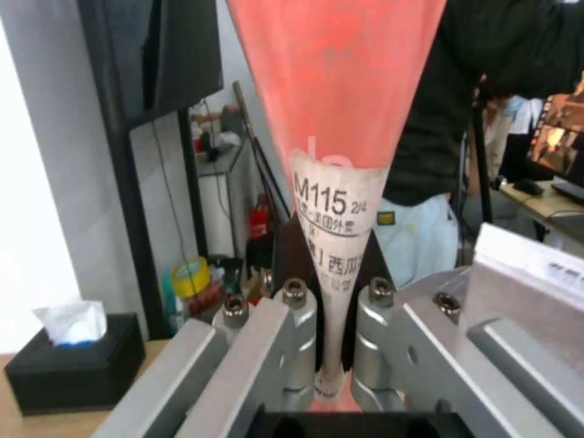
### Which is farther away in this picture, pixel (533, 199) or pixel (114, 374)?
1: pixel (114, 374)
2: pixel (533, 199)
2

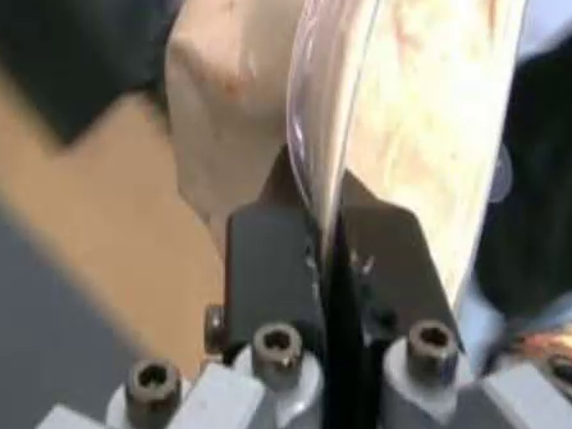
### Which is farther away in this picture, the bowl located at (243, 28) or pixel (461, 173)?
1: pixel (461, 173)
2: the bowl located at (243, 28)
1

